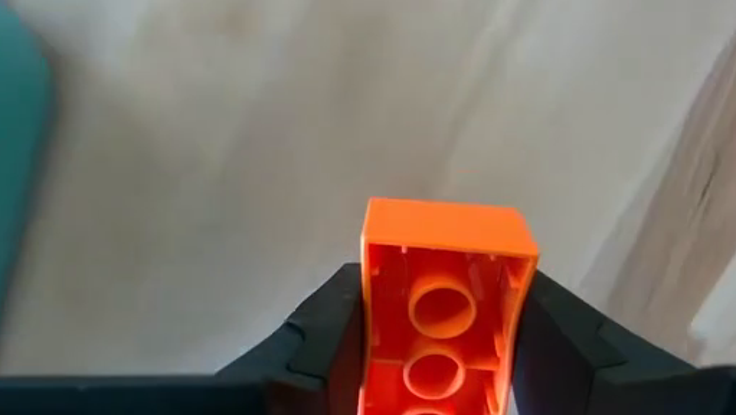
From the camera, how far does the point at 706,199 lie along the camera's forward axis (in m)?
0.165

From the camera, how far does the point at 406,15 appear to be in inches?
6.36

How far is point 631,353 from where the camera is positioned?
0.064m

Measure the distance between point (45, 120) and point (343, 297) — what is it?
0.149 meters

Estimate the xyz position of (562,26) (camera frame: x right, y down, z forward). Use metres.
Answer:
(0.068, -0.063, 0.159)

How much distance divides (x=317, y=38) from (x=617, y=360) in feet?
0.459

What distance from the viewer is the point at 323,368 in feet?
0.208

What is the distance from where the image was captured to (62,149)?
0.174 m

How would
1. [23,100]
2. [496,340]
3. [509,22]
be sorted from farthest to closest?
[509,22] → [23,100] → [496,340]

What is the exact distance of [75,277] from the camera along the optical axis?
181 millimetres

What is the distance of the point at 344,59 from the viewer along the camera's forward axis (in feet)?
0.540

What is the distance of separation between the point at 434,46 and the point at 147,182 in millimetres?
115

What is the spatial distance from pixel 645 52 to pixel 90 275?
0.721 feet

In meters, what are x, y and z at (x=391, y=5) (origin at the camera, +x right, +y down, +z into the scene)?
(0.008, -0.070, 0.161)

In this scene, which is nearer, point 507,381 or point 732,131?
point 507,381

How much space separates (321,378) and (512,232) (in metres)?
0.047

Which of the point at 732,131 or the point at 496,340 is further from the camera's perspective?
the point at 732,131

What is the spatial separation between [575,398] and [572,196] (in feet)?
0.384

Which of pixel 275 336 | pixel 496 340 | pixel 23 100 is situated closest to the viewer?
pixel 275 336

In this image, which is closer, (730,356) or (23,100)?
(23,100)

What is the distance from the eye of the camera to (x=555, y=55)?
16.1cm

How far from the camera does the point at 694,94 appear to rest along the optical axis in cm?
16.0

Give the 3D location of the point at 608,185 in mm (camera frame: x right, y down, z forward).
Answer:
(88, -8, 166)
